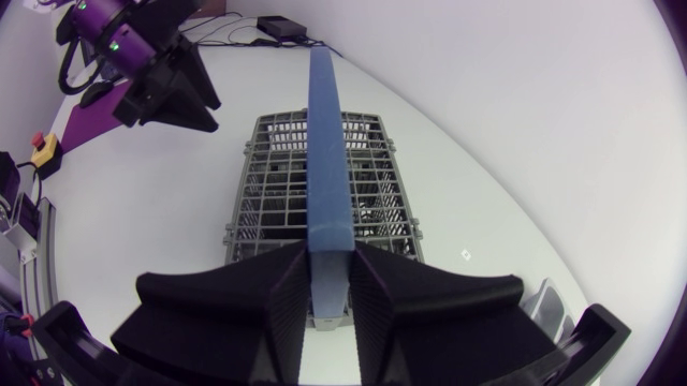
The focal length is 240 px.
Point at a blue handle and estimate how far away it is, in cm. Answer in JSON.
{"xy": [326, 161], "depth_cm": 10.8}
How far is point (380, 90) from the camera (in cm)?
65.8
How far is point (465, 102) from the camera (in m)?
0.517
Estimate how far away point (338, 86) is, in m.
0.619
